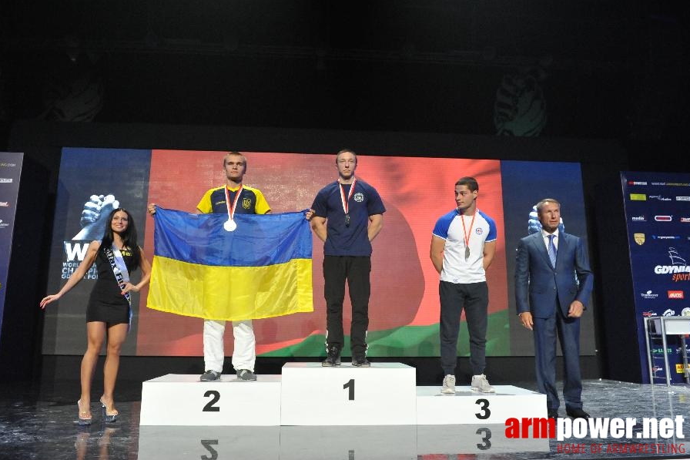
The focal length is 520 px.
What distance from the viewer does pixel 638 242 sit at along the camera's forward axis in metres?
6.25

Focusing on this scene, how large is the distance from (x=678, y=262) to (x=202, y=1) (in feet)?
21.1

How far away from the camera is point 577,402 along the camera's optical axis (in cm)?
366

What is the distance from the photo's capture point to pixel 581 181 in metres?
6.71

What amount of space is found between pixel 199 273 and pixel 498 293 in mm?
3814

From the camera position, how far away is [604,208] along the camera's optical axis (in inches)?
261

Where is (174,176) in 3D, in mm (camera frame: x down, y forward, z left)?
(-648, 6263, 2052)

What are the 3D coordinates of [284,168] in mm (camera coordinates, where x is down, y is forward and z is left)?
(-754, 6375, 741)

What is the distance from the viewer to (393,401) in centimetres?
352

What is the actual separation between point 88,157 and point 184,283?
11.0 ft

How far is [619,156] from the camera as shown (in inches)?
272

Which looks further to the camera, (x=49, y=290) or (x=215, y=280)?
(x=49, y=290)

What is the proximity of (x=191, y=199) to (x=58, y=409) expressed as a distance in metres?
2.78

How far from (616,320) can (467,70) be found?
3.70 metres

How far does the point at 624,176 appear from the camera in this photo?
6364 millimetres

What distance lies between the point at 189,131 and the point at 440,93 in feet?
10.8

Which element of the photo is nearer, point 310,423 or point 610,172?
point 310,423

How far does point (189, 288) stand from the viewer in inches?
151

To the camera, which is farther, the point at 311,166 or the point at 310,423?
the point at 311,166

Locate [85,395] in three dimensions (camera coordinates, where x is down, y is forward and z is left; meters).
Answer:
(1.12, 3.53, 1.76)

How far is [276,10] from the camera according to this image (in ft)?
20.6
